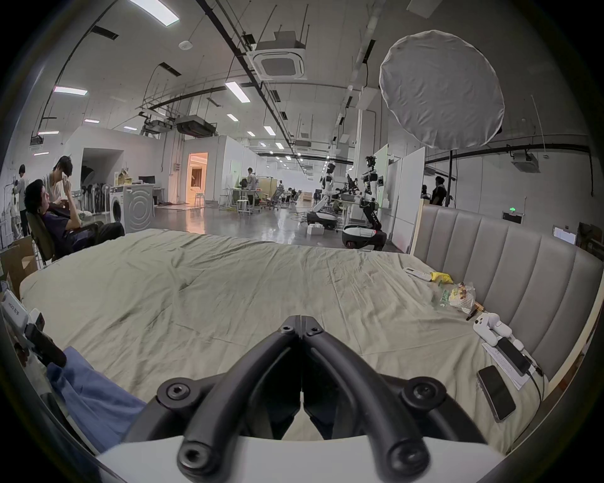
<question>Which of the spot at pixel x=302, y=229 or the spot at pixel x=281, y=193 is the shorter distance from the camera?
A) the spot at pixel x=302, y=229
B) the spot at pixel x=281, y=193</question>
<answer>A</answer>
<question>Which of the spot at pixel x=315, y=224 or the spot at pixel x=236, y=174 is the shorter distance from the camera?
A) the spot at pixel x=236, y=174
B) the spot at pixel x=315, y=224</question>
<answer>B</answer>
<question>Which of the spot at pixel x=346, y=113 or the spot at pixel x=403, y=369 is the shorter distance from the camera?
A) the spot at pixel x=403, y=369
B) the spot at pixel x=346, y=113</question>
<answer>A</answer>
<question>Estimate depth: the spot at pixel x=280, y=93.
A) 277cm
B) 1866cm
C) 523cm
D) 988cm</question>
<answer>C</answer>
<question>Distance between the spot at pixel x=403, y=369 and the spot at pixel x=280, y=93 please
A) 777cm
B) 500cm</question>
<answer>A</answer>
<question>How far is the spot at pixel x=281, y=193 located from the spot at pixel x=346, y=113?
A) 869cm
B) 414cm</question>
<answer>B</answer>
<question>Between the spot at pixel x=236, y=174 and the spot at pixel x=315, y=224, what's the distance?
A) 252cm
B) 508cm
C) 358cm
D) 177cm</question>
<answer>B</answer>
